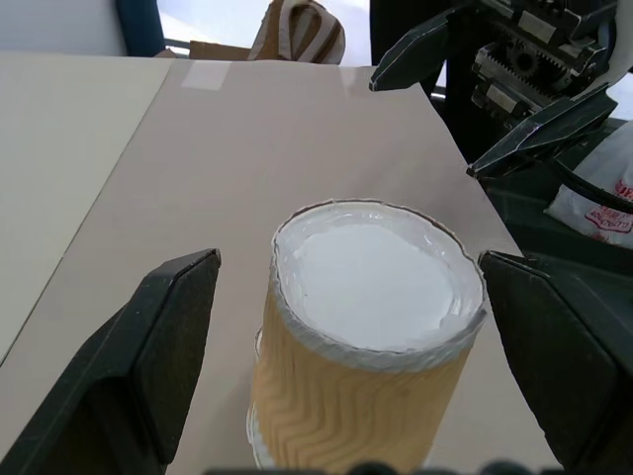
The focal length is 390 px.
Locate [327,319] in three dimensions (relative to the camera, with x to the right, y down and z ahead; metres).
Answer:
(0.003, 0.016, 0.081)

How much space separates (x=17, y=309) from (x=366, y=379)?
0.278 meters

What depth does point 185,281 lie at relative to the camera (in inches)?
3.13

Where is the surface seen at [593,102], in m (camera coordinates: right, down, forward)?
(0.119, -0.059, 0.164)

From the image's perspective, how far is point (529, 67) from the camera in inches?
7.46

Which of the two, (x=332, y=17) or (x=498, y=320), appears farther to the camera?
(x=332, y=17)

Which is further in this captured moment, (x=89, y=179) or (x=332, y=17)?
(x=332, y=17)

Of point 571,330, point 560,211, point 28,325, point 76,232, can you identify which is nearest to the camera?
point 571,330

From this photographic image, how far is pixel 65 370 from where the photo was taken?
2.33 inches

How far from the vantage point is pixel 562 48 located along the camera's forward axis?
17.2 cm

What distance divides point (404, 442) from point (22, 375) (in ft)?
0.780

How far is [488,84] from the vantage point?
21.1cm

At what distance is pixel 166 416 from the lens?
6.7cm

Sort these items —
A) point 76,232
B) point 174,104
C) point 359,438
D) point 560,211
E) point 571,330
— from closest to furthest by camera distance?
point 571,330 < point 359,438 < point 76,232 < point 174,104 < point 560,211

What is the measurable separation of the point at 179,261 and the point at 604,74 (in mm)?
203

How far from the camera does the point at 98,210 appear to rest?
339 millimetres

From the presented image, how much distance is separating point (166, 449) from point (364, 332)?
0.138 ft

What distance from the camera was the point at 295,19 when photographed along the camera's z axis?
1159 millimetres

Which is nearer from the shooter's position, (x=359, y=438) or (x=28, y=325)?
(x=359, y=438)

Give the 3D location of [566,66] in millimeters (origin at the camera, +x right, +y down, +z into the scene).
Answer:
(114, -79, 175)

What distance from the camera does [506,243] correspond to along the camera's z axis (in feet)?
1.105

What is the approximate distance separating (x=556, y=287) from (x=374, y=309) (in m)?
0.035
